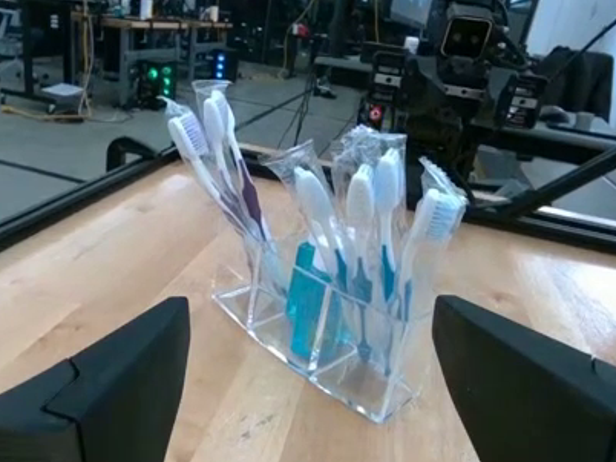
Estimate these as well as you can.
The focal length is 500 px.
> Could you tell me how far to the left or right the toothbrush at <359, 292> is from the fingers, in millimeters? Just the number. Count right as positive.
52
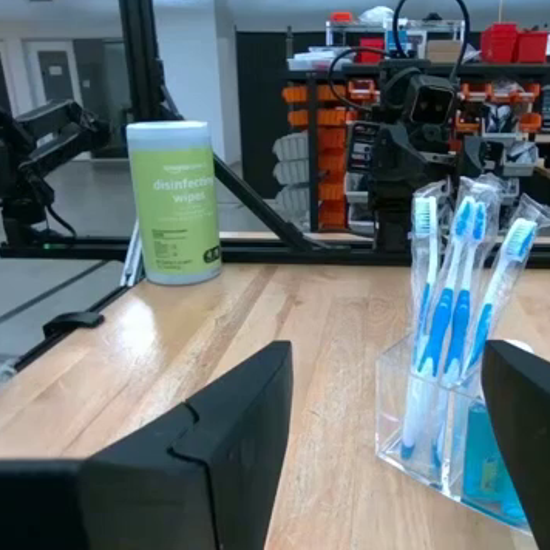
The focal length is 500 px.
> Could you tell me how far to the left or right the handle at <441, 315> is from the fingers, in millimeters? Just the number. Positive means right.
58
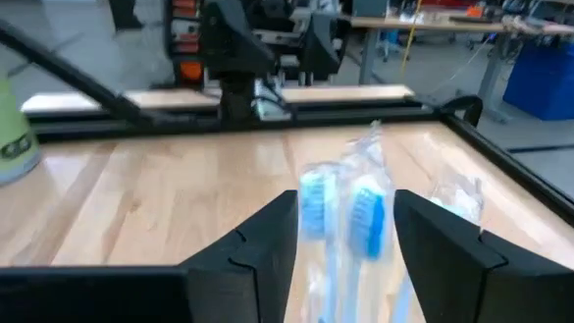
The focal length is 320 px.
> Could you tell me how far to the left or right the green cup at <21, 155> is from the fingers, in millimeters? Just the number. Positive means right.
-358
